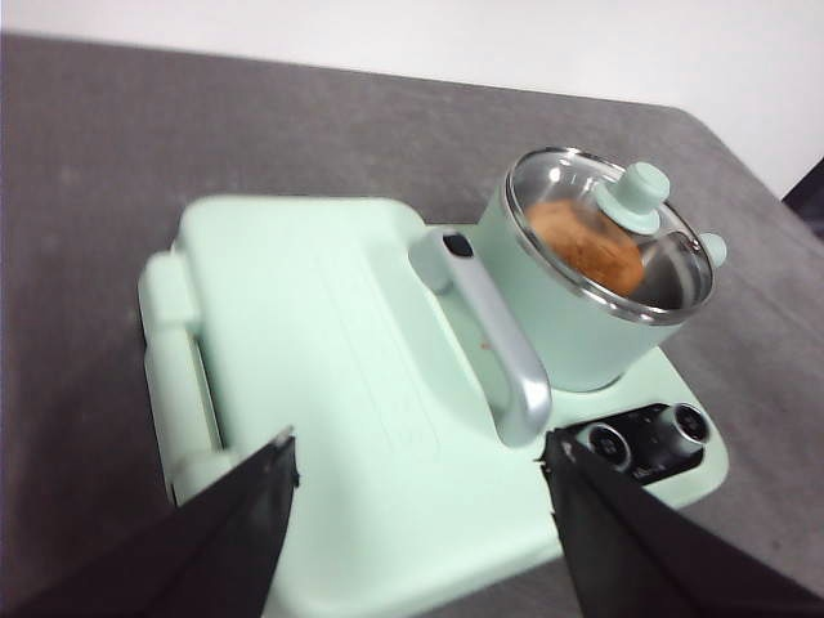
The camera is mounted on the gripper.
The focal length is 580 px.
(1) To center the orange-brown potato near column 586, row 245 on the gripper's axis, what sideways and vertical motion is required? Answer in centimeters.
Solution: 11 to the right; 3 down
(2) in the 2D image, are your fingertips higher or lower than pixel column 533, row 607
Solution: higher
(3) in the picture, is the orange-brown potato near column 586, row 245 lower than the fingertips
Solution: no
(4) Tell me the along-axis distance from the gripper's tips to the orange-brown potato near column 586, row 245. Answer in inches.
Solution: 11
